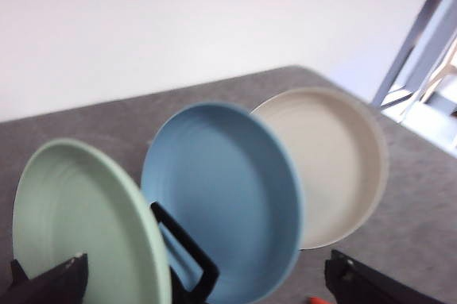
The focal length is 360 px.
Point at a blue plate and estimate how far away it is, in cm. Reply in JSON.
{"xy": [217, 170], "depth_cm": 38.4}
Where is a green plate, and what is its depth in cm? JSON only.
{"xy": [78, 204], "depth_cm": 30.9}
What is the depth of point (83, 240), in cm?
31.0
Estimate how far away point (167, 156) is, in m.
0.413
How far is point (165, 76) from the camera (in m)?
0.729
